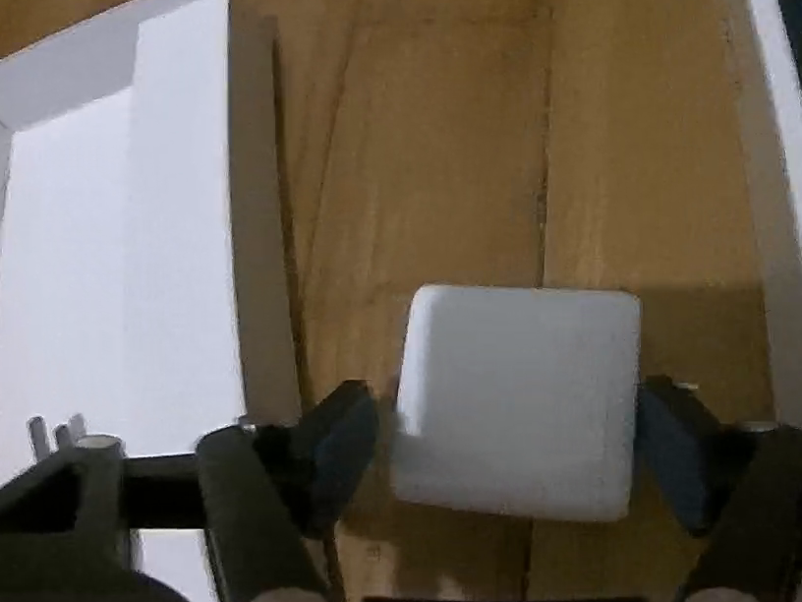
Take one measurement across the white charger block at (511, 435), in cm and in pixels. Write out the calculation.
Actual size ≈ 4.3 cm
Edges: (506, 516), (522, 287)
Apparent size = √((522 − 506)² + (516 − 287)²) = 230 px
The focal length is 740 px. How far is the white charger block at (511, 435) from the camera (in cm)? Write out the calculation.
Depth = focal length × actual size / apparent size = 740 × 4.3 / 230 = 13.8 cm
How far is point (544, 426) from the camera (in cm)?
12.9
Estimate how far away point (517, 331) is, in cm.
13.7
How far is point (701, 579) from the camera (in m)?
0.06
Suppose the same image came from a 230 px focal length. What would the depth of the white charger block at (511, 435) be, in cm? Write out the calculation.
Depth = focal length × actual size / apparent size = 230 × 4.3 / 230 = 4.3 cm
